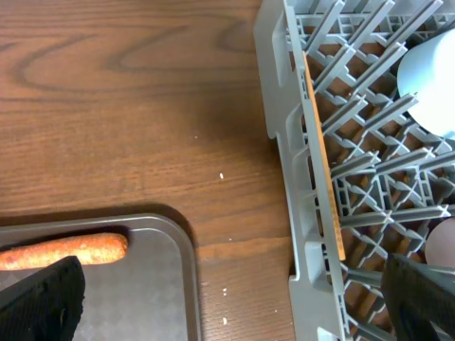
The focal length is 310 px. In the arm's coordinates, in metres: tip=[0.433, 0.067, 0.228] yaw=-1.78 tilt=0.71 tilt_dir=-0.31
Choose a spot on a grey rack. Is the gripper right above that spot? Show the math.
Grey rack: pixel (414, 178)
Going straight down, the gripper lands at: (207, 263)
Offset right in the image ≈ 0.233 m
Offset up in the image ≈ 0.093 m
Image right, in the arm's axes = (cos(yaw), sin(yaw)) = (cos(-1.78), sin(-1.78)) = (-0.208, -0.978)
Image up, in the arm's axes = (-sin(yaw), cos(yaw)) = (0.978, -0.208)
Move = offset right * image right + offset up * image up = 0.233 * (-0.208, -0.978) + 0.093 * (0.978, -0.208) = (0.042, -0.247) m
Goal = tip + move = (0.433, 0.067) + (0.042, -0.247) = (0.475, -0.180) m
Distance to move = sqrt(0.042^2 + (-0.247)^2) = 0.251 m
Lined up (within 0.02 m)? 0.251 >= 0.02, so no
